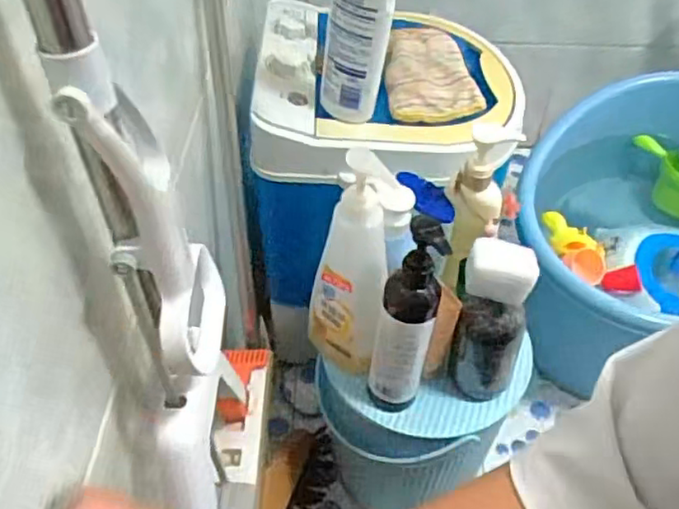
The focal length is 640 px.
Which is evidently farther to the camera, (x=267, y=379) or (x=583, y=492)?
(x=267, y=379)

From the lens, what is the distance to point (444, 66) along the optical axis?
82.4 centimetres

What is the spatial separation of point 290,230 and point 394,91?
235 millimetres

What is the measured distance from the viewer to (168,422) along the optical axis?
44.2cm

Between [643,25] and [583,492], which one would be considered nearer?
[583,492]

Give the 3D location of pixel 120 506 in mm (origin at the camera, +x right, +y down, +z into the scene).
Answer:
(-115, 133, 343)

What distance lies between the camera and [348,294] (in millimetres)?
669

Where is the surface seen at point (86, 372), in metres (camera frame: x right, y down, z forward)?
(-0.152, 0.071, 0.391)

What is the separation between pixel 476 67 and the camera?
853mm

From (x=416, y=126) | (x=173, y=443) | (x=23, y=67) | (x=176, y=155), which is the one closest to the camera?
(x=23, y=67)

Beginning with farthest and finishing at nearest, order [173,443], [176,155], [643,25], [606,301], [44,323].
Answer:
[643,25] → [606,301] → [176,155] → [173,443] → [44,323]

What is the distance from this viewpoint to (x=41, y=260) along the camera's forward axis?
1.079ft

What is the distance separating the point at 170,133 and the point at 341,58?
202 mm

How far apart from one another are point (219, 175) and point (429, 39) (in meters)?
0.339

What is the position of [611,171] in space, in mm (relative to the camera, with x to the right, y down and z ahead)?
(502, -153, 1174)

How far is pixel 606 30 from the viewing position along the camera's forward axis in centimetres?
133.6

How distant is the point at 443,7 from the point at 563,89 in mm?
341

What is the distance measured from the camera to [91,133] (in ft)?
0.968

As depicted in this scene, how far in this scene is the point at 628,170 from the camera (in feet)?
3.859

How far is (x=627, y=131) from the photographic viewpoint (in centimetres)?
114.9

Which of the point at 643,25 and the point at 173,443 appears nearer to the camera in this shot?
the point at 173,443

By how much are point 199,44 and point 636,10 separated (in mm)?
1039

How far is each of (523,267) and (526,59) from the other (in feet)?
3.009
